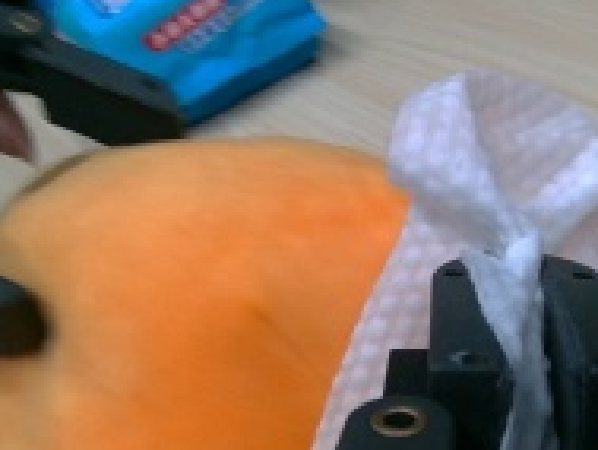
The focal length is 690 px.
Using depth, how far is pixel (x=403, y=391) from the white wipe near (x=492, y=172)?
~4.6 centimeters
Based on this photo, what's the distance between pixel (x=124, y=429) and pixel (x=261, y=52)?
~27.5 centimeters
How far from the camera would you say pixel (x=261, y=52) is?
~37.8 centimeters
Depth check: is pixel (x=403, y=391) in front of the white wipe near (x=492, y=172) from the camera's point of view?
Yes
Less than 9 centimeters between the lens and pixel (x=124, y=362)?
No
